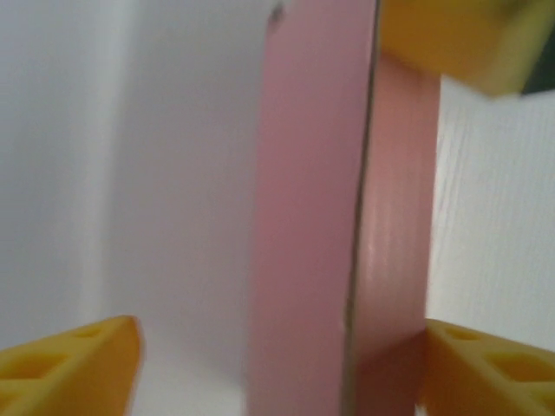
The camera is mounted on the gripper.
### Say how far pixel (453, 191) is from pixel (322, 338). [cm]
around 14.2 cm

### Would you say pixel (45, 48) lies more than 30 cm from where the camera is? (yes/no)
no

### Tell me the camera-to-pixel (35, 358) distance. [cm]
around 7.0 cm

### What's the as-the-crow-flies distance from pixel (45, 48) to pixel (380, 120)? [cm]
around 18.3 cm

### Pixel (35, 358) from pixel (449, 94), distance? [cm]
around 20.4 cm

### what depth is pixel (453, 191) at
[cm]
around 18.7 cm

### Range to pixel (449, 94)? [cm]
around 18.2 cm

